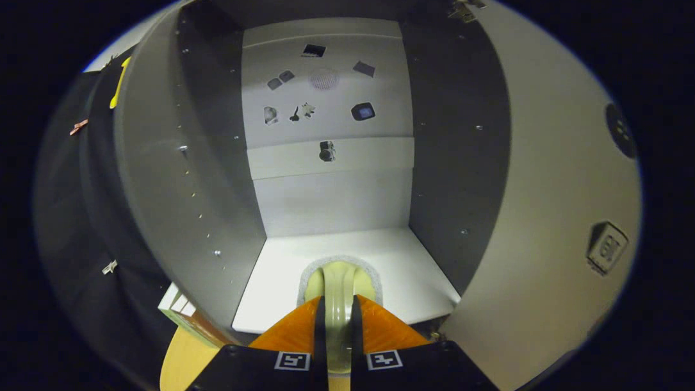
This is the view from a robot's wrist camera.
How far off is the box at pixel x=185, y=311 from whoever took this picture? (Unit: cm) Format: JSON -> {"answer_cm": 25.7}
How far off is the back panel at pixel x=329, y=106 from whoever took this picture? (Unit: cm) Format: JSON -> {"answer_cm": 39.3}
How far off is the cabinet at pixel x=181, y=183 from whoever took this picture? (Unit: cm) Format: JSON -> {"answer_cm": 18.1}
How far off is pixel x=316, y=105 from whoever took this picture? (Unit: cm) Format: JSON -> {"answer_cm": 38.8}
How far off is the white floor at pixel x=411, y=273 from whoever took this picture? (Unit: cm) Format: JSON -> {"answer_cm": 33.3}
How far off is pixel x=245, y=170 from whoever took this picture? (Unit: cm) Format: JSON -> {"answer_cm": 38.0}
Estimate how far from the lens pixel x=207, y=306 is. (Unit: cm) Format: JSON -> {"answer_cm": 17.5}
